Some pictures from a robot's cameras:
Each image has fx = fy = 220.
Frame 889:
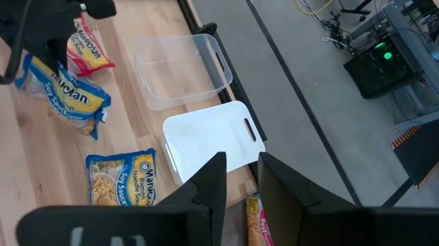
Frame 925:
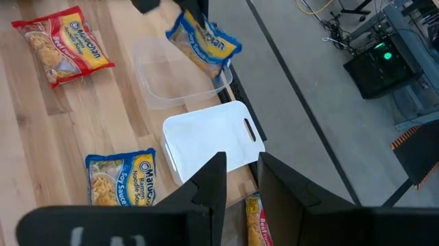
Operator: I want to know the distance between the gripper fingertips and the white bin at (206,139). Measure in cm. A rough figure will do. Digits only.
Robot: 41
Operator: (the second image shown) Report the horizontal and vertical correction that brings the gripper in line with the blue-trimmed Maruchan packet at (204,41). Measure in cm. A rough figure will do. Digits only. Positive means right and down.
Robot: [-4, -6]
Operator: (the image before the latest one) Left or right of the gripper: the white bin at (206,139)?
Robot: left
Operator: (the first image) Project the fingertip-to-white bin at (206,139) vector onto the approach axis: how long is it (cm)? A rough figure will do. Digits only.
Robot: 37
